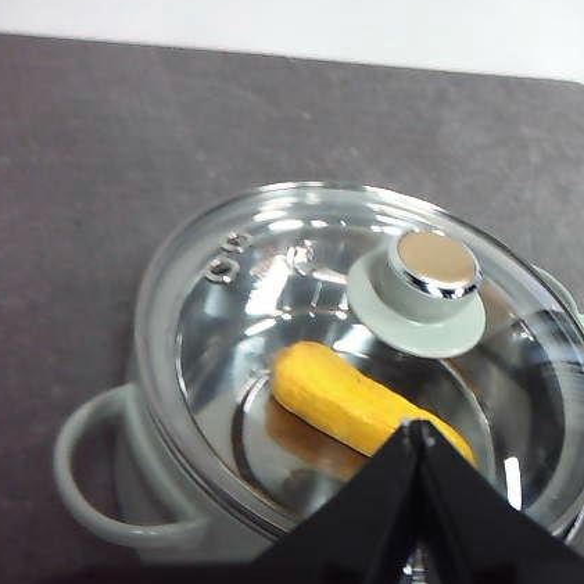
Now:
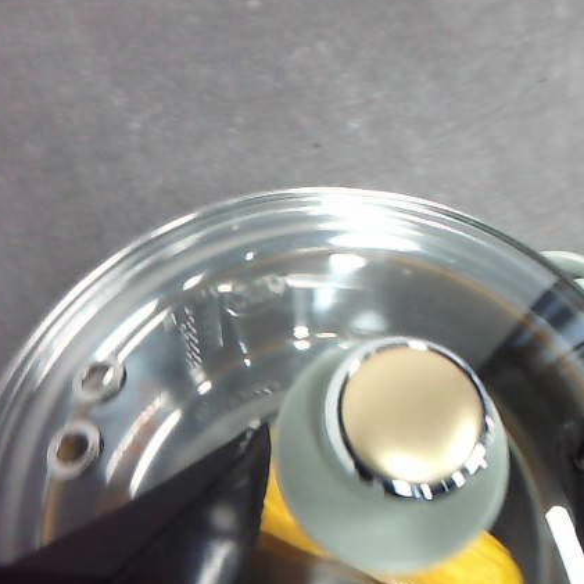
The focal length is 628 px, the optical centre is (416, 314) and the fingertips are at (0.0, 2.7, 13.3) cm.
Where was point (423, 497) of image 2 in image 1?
[438, 297]
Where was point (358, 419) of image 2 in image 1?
[408, 257]
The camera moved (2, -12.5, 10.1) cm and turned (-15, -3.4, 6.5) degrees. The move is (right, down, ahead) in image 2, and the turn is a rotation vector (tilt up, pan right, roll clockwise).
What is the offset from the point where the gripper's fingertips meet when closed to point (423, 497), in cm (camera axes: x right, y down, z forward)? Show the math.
Match in image 1: (438, 297)
Lens distortion: small
Corrected for the turn = (438, 297) rotated by (15, 3.4, -6.5) degrees = (466, 123)
Disparity in y = 123 − 497 = -374 px
Pixels from centre = 123 − 314 = -191 px
Depth = (focal length × move down − pixels from centre × move ahead) ÷ disparity = (628 × (-12.5) − (-191) × 10.1) ÷ (-374) = (-7850 − (-1929.1)) ÷ (-374) = -5920.9 ÷ (-374) = 15.8 cm
Right of the camera = (x − centre x) × depth ÷ focal length = (423 − 416) × 15.8 ÷ 628 = 0.2 cm
Down from the camera = (y − centre y) × depth ÷ focal length = (497 − 314) × 15.8 ÷ 628 = 4.6 cm
Offset = (right, down, depth) − fingertips = (0.2, 4.6, 15.8) − (0.0, 2.7, 13.3) = (0.2, 1.9, 2.5) cm
If I closed now, would that point be between the fingertips? no
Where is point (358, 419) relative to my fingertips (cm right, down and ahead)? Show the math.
Match in image 1: (408, 257)
Lens distortion: small
Corrected for the turn = (408, 257) rotated by (15, 3.4, -6.5) degrees = (430, 83)
Disparity in y = 83 − 419 = -336 px
Pixels from centre = 83 − 314 = -231 px
Depth = (focal length × move down − pixels from centre × move ahead) ÷ disparity = (628 × (-12.5) − (-231) × 10.1) ÷ (-336) = (-7850 − (-2333.1)) ÷ (-336) = -5516.9 ÷ (-336) = 16.4 cm
Right of the camera = (x − centre x) × depth ÷ focal length = (358 − 416) × 16.4 ÷ 628 = -1.5 cm
Down from the camera = (y − centre y) × depth ÷ focal length = (419 − 314) × 16.4 ÷ 628 = 2.7 cm
Offset = (right, down, depth) − fingertips = (-1.5, 2.7, 16.4) − (0.0, 2.7, 13.3) = (-1.5, 0.0, 3.1) cm
If I closed now, would that point be between the fingertips? no
